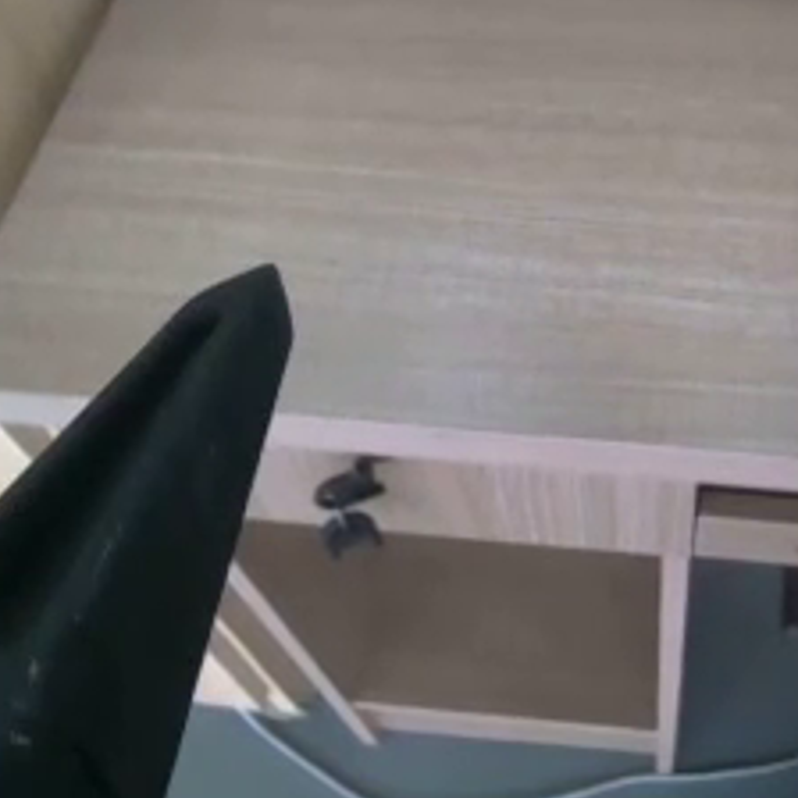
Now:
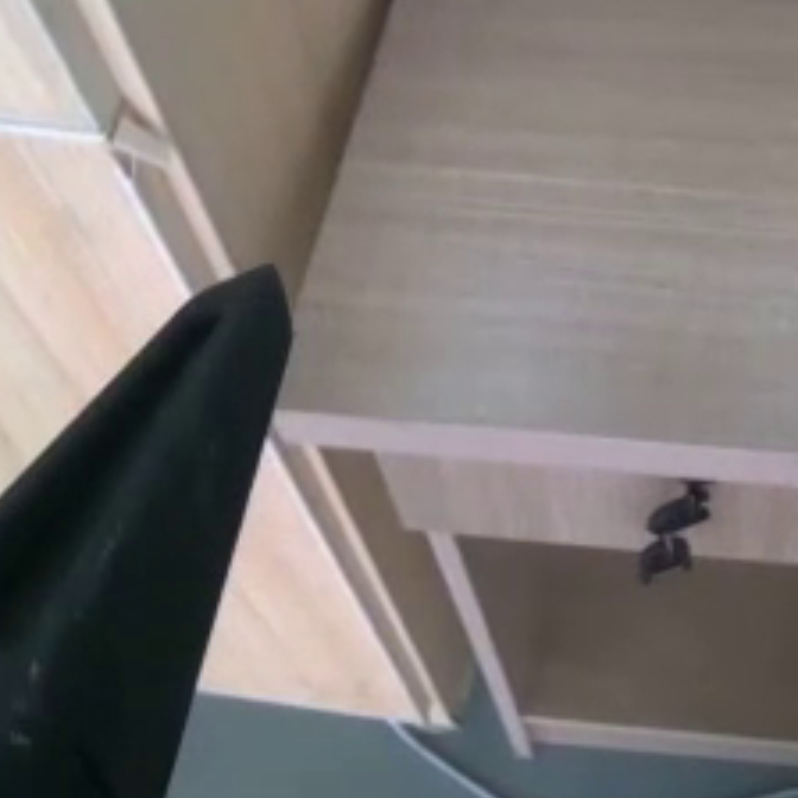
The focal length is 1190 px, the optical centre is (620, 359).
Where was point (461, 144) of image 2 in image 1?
[159, 125]
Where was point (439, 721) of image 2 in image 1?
[284, 708]
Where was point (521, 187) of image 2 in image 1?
[211, 167]
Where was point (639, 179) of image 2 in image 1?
[328, 160]
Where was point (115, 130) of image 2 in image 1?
out of view
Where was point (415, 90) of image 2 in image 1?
[123, 73]
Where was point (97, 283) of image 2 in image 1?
out of view
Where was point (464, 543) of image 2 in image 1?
hidden
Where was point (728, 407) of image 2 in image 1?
[374, 381]
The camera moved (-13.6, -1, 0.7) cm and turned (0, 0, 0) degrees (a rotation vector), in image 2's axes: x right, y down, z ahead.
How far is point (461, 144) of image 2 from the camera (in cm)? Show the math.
Match in image 1: (159, 125)
Lens distortion: small
Without the rotation = (159, 125) rotated by (0, 0, 0) degrees = (159, 125)
Disparity in x = 159 − 461 = -302 px
Pixels from centre = 159 − 620 = -461 px
Depth = (focal length × move right − pixels from centre × move ahead) / disparity = (1190 × (-13.6) − (-461) × 0.7) / (-302) = (-16184 − (-322.7)) / (-302) = -15861.3 / (-302) = 52.5 cm
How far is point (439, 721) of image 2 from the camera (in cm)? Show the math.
Match in image 1: (284, 708)
Lens distortion: small
Without the rotation = (284, 708) rotated by (0, 0, 0) degrees = (284, 708)
Disparity in x = 284 − 439 = -155 px
Pixels from centre = 284 − 620 = -336 px
Depth = (focal length × move right − pixels from centre × move ahead) / disparity = (1190 × (-13.6) − (-336) × 0.7) / (-155) = (-16184 − (-235.2)) / (-155) = -15948.8 / (-155) = 102.9 cm
